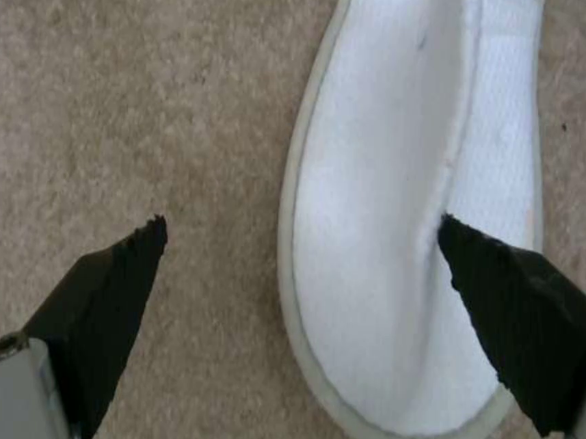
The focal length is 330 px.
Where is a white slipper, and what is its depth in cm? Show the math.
Location: (416, 129)
Opposite edges: (280, 212), (541, 214)
Apparent span = √((541 - 280)² + (214 - 212)²) = 261 px
Physical span ≈ 12.5 cm
Depth = focal length · physical span / apparent span = 330 · 12.5 / 261 = 15.8 cm
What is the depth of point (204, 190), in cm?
16.0
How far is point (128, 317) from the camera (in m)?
0.096
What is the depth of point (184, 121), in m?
0.165
